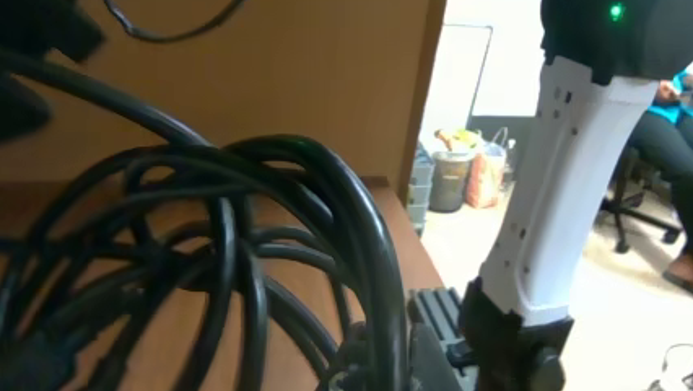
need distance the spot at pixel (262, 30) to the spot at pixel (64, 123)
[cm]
Around 33.5 centimeters.
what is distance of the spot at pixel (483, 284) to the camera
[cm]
Around 42.2 centimeters.
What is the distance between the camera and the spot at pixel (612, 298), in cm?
Around 211.2 centimeters.
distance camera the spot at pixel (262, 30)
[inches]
Around 32.1 inches.
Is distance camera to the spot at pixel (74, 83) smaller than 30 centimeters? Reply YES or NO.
YES.
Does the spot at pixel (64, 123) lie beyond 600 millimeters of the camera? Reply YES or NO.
YES.
